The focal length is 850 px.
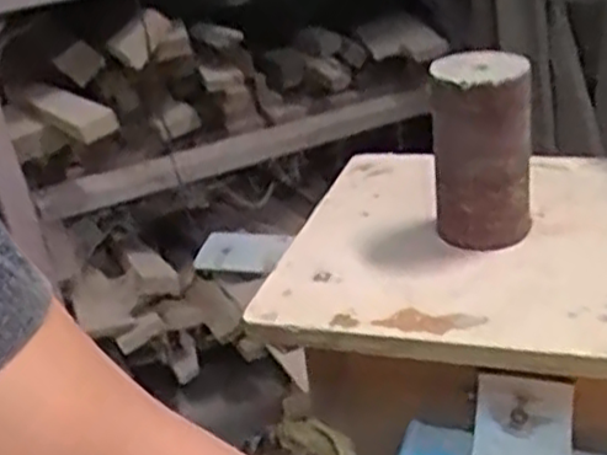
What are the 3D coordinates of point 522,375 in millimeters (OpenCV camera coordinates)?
(98, 66, 374)

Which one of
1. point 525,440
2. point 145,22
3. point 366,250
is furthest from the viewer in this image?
point 145,22

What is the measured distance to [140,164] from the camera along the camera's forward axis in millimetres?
1298

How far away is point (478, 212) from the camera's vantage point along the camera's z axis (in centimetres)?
39.6

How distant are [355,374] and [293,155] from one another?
3.362 ft

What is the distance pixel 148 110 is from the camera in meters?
1.327

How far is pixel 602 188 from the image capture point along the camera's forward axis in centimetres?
44.9

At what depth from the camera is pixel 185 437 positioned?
243 mm

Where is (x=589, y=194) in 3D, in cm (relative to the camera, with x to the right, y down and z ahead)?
(14.9, -1.7, 43.6)

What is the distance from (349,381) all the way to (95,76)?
0.968 m

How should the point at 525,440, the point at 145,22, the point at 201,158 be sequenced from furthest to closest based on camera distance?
the point at 201,158 → the point at 145,22 → the point at 525,440

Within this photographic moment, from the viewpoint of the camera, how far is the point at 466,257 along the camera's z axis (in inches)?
15.97

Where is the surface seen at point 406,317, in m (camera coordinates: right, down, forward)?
(0.045, 0.040, 0.369)

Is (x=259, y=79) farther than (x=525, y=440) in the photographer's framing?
Yes

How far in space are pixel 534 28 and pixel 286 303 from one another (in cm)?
86.5

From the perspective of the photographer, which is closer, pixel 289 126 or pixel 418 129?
pixel 418 129

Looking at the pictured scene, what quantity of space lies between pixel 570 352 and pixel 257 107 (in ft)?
3.715

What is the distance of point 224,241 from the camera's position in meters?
0.698

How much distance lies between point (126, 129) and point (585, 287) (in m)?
1.035

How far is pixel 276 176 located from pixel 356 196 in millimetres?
989

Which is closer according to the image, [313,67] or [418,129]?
[418,129]

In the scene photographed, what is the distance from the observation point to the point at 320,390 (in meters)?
0.444

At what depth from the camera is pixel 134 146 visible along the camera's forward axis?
128.9 cm
